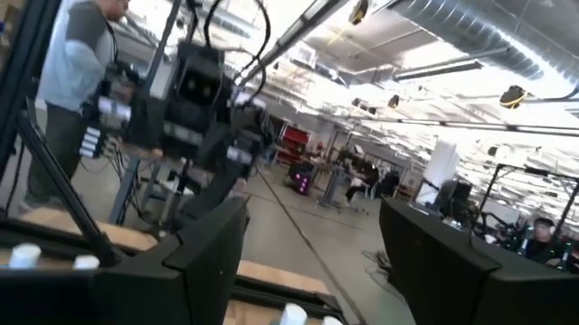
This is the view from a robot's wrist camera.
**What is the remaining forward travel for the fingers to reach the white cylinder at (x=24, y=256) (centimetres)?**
20.7 centimetres

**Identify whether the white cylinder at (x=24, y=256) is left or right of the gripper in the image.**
left

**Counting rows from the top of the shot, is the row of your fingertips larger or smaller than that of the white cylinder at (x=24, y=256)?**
smaller

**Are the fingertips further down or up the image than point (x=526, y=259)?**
up

